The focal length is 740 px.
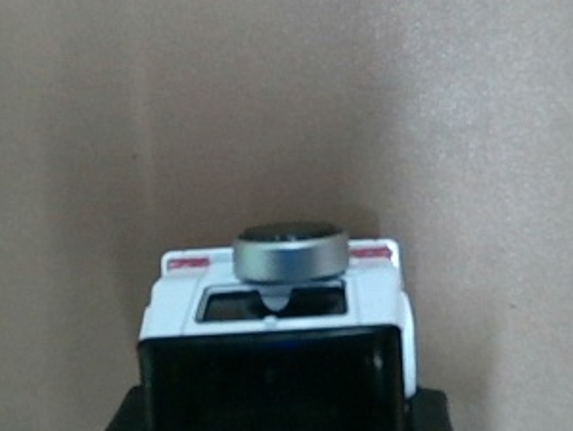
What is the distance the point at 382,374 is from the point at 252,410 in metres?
0.02

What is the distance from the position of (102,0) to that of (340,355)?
94mm

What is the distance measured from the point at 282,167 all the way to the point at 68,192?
0.05 metres

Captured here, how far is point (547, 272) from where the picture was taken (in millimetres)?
168

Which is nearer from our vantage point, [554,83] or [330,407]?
[330,407]

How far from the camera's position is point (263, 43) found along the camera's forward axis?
0.16m

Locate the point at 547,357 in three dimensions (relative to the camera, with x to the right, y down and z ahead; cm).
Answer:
(6.1, 3.3, 17.1)

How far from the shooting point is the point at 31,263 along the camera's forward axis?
6.79 inches

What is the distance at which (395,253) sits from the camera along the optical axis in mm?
164

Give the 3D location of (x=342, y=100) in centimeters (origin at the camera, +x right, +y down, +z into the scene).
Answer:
(1.3, -2.6, 16.4)

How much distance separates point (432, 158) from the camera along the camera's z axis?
0.542ft

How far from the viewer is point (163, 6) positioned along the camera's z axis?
16.3cm

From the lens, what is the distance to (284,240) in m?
0.13

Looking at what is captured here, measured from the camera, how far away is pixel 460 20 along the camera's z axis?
0.16m

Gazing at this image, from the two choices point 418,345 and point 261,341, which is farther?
point 418,345

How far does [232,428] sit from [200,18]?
0.286 ft

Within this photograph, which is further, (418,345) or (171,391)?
(418,345)

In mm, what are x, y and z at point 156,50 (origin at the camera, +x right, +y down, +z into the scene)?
(-29, -37, 164)

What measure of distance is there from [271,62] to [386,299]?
63 millimetres

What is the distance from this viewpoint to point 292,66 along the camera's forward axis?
6.43 inches

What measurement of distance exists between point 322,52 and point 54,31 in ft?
0.19
